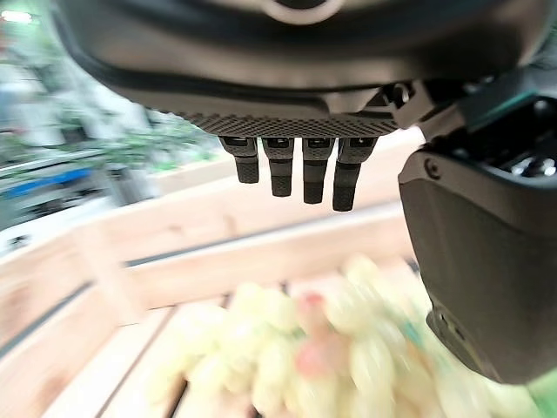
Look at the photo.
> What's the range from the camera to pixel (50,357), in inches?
Looks like 9.7 in.
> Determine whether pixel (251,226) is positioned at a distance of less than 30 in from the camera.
Yes.
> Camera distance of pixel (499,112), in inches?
Around 2.0 in.
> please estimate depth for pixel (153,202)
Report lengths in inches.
Its depth is about 12.3 in.
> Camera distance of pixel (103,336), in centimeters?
The camera is 29.5 cm from pixel (103,336).
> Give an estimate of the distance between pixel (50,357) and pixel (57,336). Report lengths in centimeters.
It's about 1.9 cm.
